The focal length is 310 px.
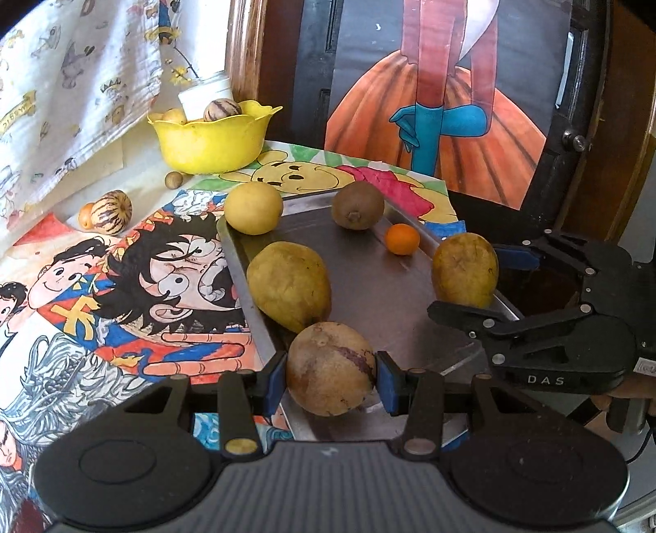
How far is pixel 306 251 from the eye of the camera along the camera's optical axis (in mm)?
209

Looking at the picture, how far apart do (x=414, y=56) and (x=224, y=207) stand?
632 mm

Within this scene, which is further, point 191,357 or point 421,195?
point 421,195

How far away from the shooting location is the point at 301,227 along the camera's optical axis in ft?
1.073

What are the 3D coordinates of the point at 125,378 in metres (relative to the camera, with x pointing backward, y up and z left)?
(-0.159, -0.062, 0.135)

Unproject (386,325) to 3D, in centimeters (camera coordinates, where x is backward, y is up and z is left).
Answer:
(-22.8, -3.2, -4.2)

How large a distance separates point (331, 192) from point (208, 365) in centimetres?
26.0

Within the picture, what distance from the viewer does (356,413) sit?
170mm

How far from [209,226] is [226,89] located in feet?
0.743

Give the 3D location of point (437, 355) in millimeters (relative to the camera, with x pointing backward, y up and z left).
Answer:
(-206, -52, -77)

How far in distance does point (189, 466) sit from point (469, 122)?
84.2 centimetres

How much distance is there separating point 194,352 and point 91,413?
8.7 centimetres

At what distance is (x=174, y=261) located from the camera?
10.31 inches

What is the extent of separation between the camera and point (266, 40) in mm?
443

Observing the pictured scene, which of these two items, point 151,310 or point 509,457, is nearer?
point 509,457

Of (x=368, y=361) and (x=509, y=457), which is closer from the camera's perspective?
(x=509, y=457)

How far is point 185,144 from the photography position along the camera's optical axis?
0.362 metres

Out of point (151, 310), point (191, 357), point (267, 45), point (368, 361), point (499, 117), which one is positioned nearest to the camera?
point (368, 361)

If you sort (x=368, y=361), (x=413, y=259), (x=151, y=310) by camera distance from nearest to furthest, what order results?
(x=368, y=361), (x=151, y=310), (x=413, y=259)

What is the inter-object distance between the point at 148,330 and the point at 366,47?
750 millimetres

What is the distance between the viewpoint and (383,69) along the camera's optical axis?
60.2cm

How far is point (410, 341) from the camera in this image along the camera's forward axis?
0.709ft

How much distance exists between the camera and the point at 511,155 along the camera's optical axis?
0.671m
